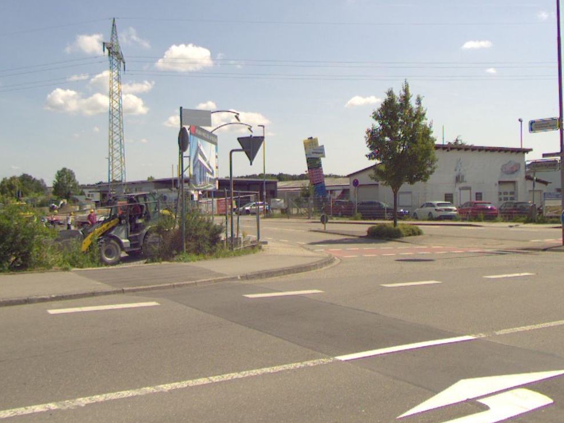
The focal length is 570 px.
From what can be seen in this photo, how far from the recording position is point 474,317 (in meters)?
7.37

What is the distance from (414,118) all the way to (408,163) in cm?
204

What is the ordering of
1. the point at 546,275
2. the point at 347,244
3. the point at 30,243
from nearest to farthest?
the point at 30,243 < the point at 546,275 < the point at 347,244

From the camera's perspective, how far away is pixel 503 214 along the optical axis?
3772cm

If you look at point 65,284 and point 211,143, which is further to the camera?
point 211,143

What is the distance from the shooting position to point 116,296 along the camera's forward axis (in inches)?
314

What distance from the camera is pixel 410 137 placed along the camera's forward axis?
90.7ft

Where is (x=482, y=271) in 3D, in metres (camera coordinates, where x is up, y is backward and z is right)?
(-1.20, -12.34, 4.16)

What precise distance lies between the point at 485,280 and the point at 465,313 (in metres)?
3.84

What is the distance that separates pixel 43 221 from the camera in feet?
33.8

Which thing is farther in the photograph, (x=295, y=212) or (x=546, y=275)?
(x=295, y=212)

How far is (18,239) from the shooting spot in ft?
33.6

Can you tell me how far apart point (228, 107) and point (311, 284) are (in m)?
9.19

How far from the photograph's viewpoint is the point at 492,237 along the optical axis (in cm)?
2380

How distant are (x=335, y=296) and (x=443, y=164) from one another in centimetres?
4304

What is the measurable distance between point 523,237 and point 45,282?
20.0m

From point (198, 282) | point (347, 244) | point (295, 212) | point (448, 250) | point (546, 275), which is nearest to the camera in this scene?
point (198, 282)

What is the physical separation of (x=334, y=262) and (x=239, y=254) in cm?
246

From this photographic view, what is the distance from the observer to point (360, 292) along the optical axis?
900 cm

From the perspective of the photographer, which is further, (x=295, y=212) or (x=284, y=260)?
(x=295, y=212)

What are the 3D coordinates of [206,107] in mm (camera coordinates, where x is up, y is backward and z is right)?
(2562, -14433, -1970)

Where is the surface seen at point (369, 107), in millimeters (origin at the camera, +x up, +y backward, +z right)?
(4904, -28227, 4214)

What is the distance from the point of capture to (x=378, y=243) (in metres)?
22.6
